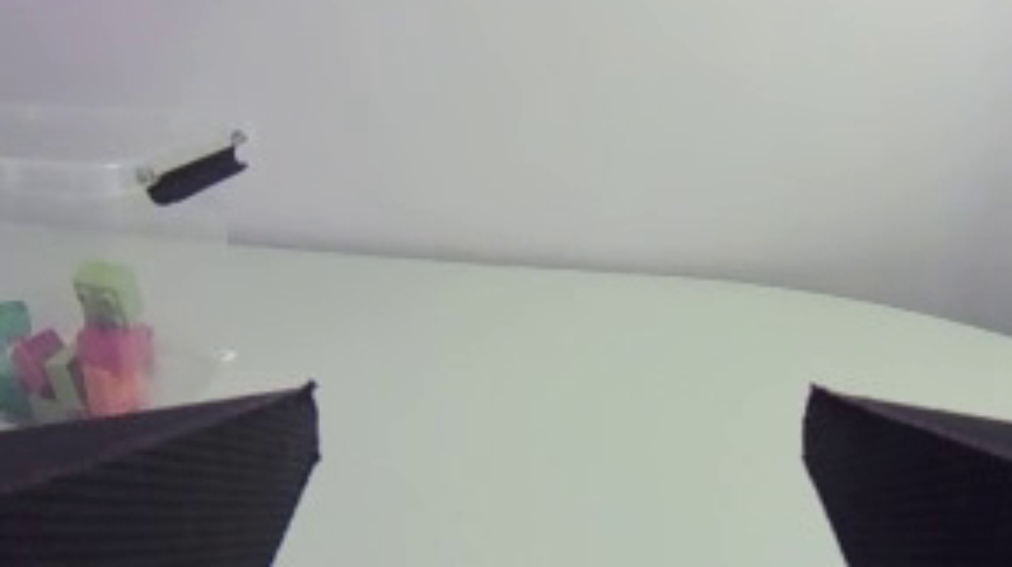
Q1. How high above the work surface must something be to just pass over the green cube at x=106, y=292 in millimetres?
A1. approximately 117 mm

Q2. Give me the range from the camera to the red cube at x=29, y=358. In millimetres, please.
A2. approximately 386 mm

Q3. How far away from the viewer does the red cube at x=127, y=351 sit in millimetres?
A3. approximately 391 mm

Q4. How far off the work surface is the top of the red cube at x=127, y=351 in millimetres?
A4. approximately 74 mm

